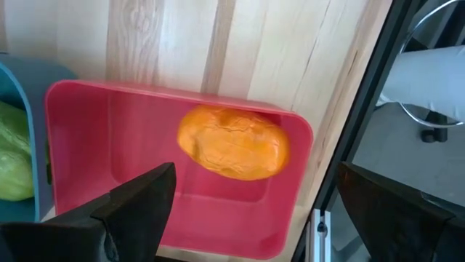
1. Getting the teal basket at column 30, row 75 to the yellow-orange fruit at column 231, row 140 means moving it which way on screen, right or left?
right
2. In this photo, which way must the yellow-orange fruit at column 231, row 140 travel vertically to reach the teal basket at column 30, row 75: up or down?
up
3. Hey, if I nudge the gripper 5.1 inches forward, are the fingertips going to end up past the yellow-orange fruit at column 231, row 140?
Yep.
